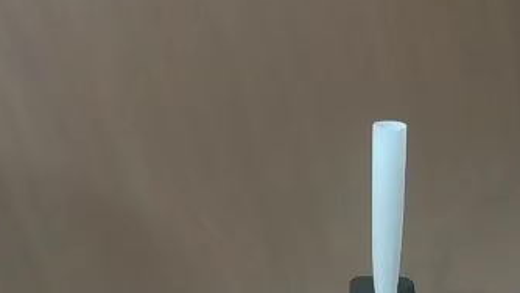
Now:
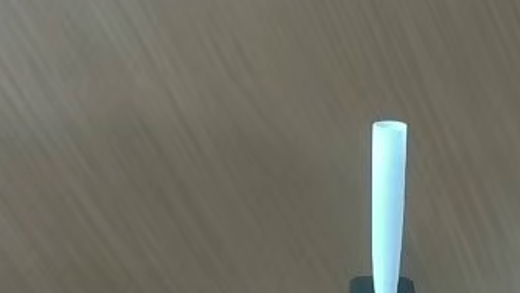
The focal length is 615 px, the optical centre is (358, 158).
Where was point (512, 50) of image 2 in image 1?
[287, 131]
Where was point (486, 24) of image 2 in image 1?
[267, 105]
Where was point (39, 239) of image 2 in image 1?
out of view
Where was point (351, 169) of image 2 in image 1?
[121, 219]
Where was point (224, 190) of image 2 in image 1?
out of view
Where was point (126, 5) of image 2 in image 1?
out of view
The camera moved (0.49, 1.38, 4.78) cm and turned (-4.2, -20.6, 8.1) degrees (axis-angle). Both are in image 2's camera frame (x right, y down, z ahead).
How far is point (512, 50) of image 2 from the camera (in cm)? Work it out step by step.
In image 1: (287, 131)
Lens distortion: small
Corrected for the turn = (287, 131) rotated by (4.2, 20.6, -8.1) degrees = (504, 79)
Shift in y = 79 - 50 = 29 px
Pixels from centre = 79 - 158 = -79 px
Depth = (focal length × move down - pixels from centre × move ahead) / shift = (615 × 1.38 - (-79) × 4.78) / 29 = (848.7 - (-377.62)) / 29 = 1226.32 / 29 = 42.3 cm
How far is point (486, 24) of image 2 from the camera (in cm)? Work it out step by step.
In image 1: (267, 105)
Lens distortion: small
Corrected for the turn = (267, 105) rotated by (4.2, 20.6, -8.1) degrees = (480, 56)
Shift in y = 56 - 24 = 32 px
Pixels from centre = 56 - 158 = -102 px
Depth = (focal length × move down - pixels from centre × move ahead) / shift = (615 × 1.38 - (-102) × 4.78) / 32 = (848.7 - (-487.56)) / 32 = 1336.26 / 32 = 41.8 cm
